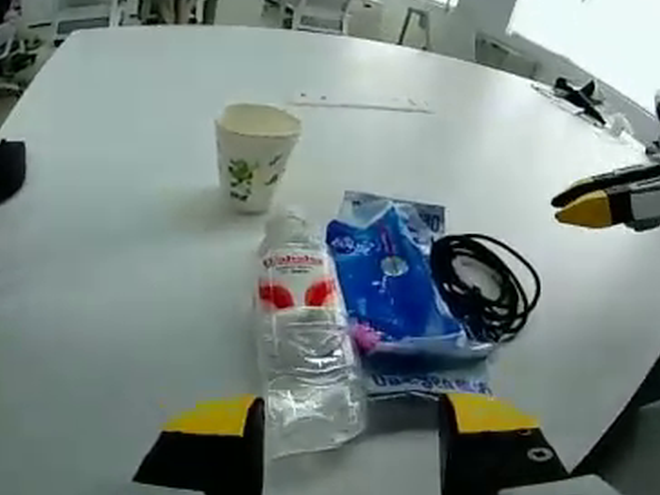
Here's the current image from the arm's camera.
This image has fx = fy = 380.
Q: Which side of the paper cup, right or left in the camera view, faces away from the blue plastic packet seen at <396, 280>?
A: Left.
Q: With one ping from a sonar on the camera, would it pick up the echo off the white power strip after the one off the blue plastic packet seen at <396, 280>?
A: Yes.
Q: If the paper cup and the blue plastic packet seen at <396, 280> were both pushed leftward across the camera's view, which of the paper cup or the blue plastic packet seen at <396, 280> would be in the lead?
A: The paper cup.
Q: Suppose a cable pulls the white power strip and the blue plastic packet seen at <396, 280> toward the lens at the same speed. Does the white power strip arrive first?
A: No.
